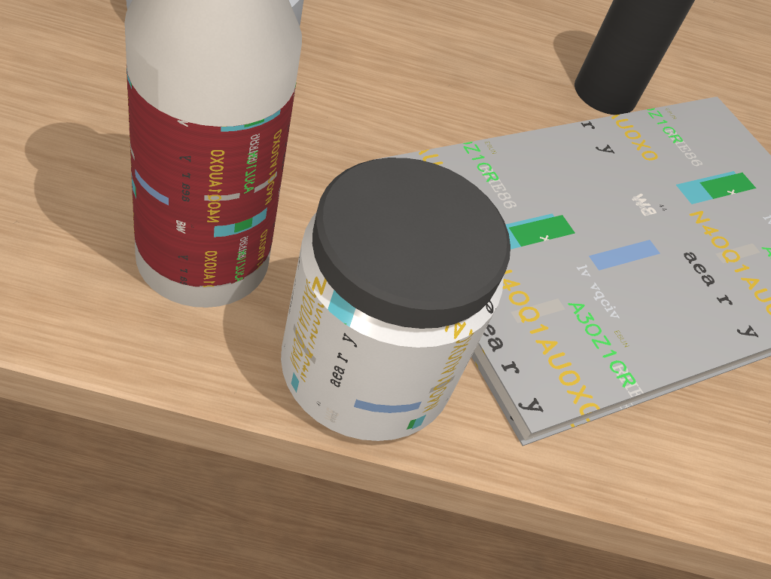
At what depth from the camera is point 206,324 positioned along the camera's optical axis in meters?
0.37

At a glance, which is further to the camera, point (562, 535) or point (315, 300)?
point (562, 535)

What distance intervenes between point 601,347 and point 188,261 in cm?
19.0

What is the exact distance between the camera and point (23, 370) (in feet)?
1.12

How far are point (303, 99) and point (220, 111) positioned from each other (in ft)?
0.62

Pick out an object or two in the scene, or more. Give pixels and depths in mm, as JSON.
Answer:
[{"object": "jar", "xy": [391, 296], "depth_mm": 279}]

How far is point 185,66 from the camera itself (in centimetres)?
27.6

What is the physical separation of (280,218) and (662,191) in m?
0.21

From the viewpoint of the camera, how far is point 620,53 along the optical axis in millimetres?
488

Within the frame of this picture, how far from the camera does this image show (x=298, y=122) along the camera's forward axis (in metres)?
0.46

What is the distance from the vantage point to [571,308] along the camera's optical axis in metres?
0.40

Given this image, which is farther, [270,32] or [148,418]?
[148,418]

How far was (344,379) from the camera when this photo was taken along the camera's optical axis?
12.43 inches

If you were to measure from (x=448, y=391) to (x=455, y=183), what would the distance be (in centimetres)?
8.3

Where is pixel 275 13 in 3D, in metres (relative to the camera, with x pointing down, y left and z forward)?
(-0.091, 0.036, 0.281)

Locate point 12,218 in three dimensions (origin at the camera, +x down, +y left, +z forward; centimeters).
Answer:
(-3.2, 16.9, 38.4)

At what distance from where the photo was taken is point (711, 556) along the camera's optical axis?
362 mm

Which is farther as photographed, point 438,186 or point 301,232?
point 301,232
